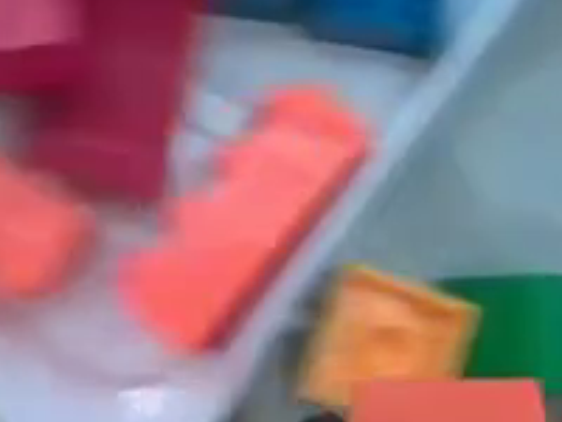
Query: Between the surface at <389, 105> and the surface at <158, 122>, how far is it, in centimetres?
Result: Roughly 6.1 cm.
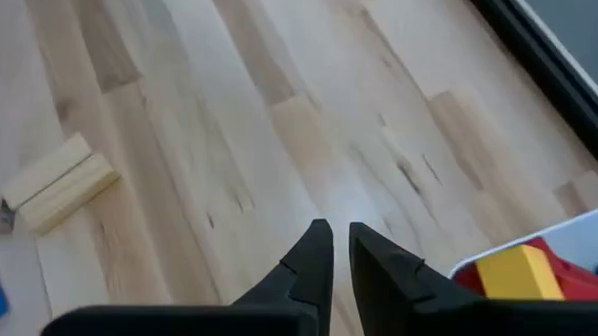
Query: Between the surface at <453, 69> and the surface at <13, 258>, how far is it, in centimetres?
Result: Roughly 40.6 cm.
